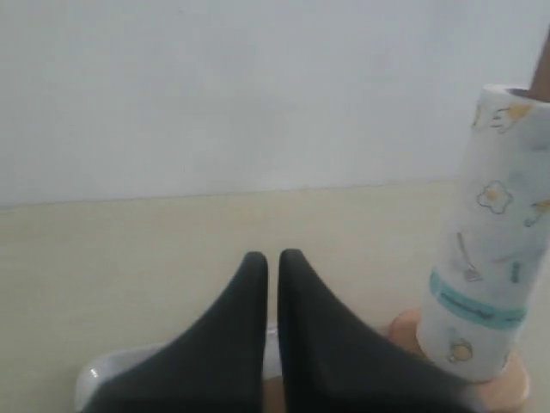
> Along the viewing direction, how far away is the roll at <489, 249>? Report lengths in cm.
roughly 33.5 cm
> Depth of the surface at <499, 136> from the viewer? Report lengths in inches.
roughly 12.3 in
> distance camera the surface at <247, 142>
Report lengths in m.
roughly 0.682 m
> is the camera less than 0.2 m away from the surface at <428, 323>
nope
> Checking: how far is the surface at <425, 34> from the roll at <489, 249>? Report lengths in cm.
roughly 48.1 cm
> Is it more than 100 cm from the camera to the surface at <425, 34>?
nope
